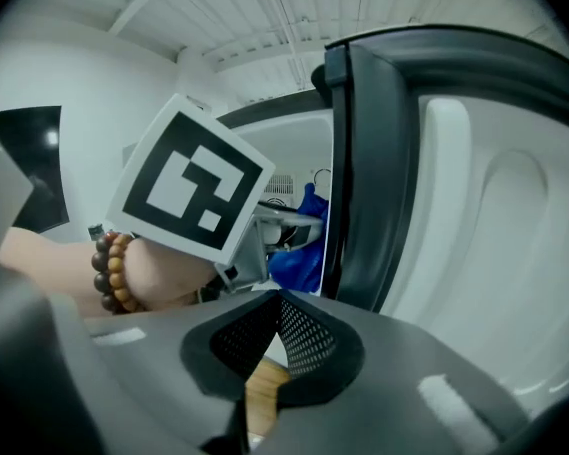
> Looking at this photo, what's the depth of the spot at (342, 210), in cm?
7.3
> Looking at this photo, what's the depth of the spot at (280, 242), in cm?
13.9
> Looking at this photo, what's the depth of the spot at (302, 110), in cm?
10.6
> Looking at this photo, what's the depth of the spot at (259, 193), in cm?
9.7
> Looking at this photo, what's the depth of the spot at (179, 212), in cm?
7.3
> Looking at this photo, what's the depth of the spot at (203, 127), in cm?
6.8
